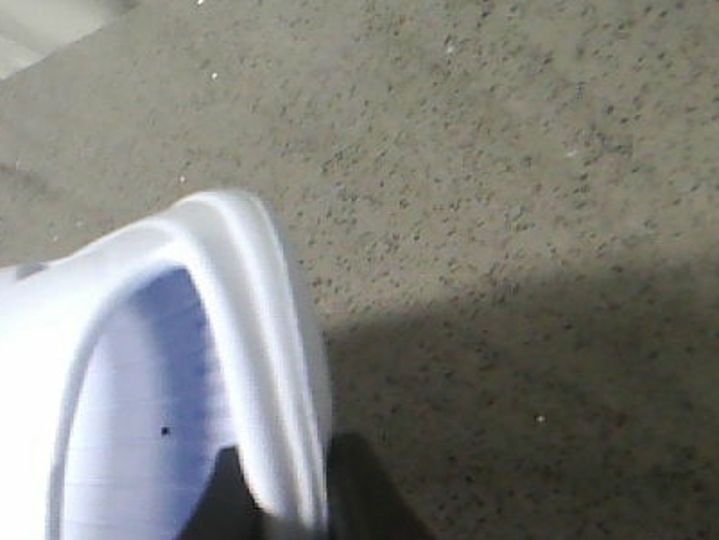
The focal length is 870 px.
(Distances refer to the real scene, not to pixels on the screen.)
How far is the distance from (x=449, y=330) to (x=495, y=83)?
108 millimetres

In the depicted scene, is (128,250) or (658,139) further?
(658,139)

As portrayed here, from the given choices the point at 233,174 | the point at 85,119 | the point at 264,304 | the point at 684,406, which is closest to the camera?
the point at 264,304

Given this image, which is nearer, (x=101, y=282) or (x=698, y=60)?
(x=101, y=282)

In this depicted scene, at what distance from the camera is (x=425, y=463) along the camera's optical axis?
312mm

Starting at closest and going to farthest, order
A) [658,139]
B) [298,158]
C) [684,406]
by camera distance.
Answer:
[684,406] → [658,139] → [298,158]

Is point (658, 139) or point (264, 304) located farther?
point (658, 139)

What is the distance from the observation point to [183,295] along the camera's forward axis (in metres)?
0.147

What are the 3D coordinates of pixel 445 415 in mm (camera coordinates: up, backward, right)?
(-52, -315, 30)

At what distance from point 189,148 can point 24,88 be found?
1.034 ft

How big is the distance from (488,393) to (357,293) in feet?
0.274

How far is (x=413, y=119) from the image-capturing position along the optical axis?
0.391 m

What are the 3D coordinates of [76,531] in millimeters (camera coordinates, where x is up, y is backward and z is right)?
(-44, -146, -48)

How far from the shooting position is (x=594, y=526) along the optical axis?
26.4 centimetres

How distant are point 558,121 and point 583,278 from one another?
0.226 ft

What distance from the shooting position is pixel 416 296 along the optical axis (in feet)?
1.137

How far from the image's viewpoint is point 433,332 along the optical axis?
33.4 centimetres

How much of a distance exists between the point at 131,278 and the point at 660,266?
20.3 cm

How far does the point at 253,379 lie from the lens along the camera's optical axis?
0.338ft

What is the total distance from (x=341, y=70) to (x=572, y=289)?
7.64 inches

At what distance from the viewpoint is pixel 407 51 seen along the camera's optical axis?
41.4 cm

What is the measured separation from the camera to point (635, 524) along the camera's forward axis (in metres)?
0.257

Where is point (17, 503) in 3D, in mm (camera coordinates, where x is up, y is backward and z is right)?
(-32, -119, -47)
